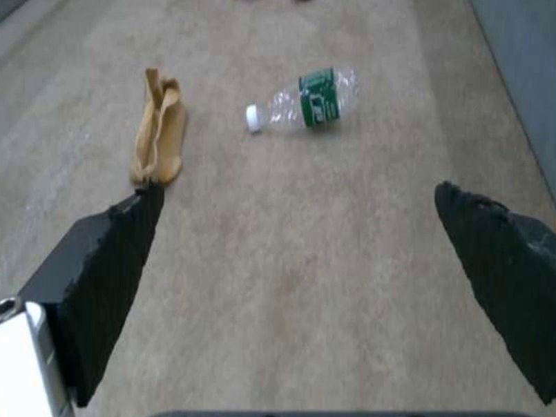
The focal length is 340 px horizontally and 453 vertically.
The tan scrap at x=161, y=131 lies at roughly 530 millimeters from the camera.
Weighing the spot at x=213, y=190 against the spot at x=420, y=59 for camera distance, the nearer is the spot at x=213, y=190.
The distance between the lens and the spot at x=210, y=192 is 495 millimeters.
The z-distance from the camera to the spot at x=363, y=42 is 676 millimeters.
